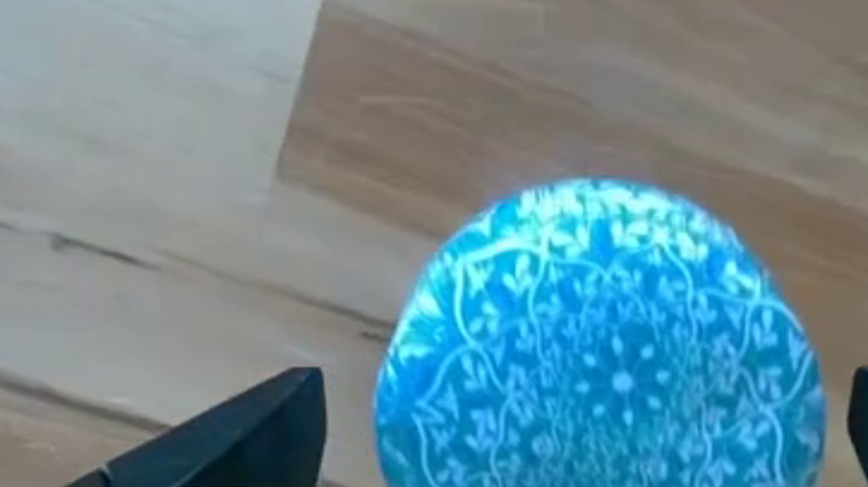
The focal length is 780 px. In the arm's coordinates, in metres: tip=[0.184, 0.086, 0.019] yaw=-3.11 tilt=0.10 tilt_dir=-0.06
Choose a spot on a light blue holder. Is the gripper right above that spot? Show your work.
Light blue holder: pixel (603, 401)
Spot straight below the gripper: (602, 396)
Offset right in the image ≈ 0.000 m
Offset up in the image ≈ 0.004 m
Image right, in the arm's axes = (cos(yaw), sin(yaw)) = (cos(-3.11), sin(-3.11)) = (-1.000, -0.032)
Image up, in the arm's axes = (-sin(yaw), cos(yaw)) = (0.032, -1.000)
Move = offset right × image right + offset up × image up = 0.000 × (-1.000, -0.032) + 0.004 × (0.032, -1.000) = (0.000, -0.004) m
Target = tip + move = (0.184, 0.086) + (0.000, -0.004) = (0.184, 0.082) m
Length of the move = √(0.000² + (-0.004)²) = 0.004 m
Lined up (within 0.02 m)? 0.004 < 0.02, so yes
